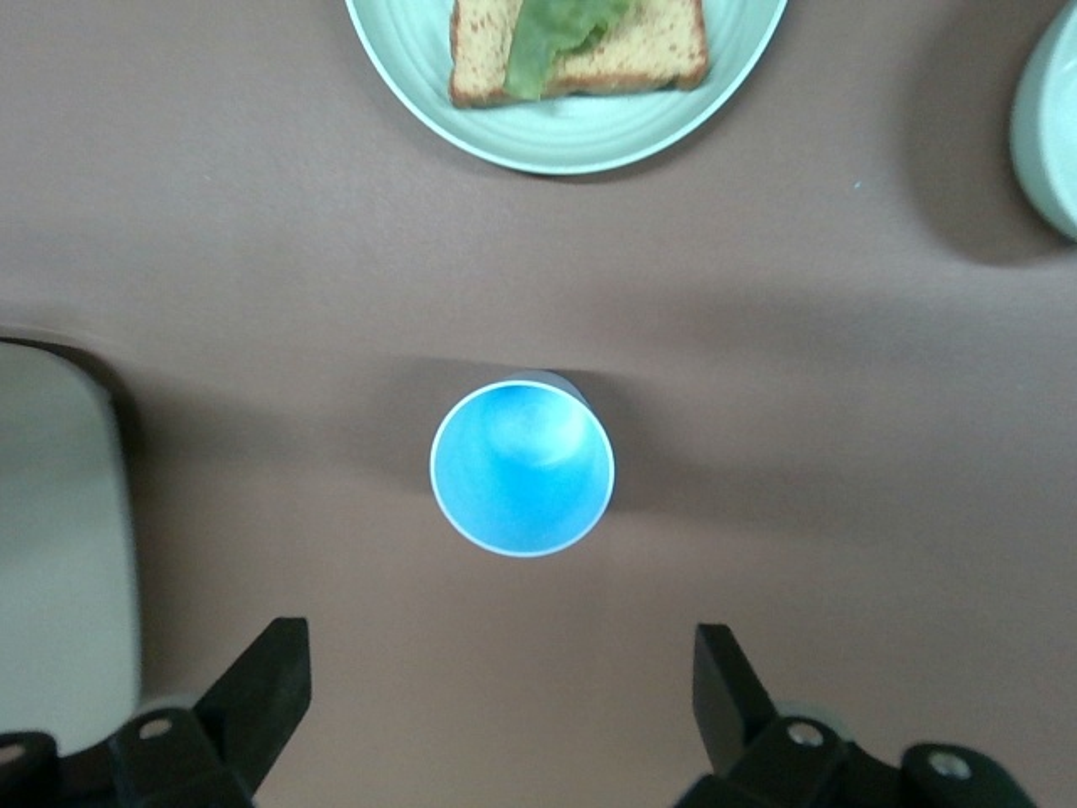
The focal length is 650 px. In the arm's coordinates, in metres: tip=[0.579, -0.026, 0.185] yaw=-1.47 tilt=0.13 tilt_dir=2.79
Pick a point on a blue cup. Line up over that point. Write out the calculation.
Blue cup: at (522, 455)
Going straight down, the gripper lands at: (545, 453)
Error right in the image ≈ -0.012 m
Error up in the image ≈ -0.002 m
Image right, in the arm's axes = (cos(yaw), sin(yaw)) = (cos(-1.47), sin(-1.47)) = (0.101, -0.995)
Image up, in the arm's axes = (-sin(yaw), cos(yaw)) = (0.995, 0.101)
Move = error right * image right + error up * image up = -0.012 * (0.101, -0.995) + (-0.002) * (0.995, 0.101) = (-0.003, 0.012) m
New position = tip + move = (0.579, -0.026) + (-0.003, 0.012) = (0.576, -0.014) m
Distance to move = sqrt((-0.003)^2 + 0.012^2) = 0.012 m
Lined up already (within 0.02 m)? 0.012 < 0.02, so yes
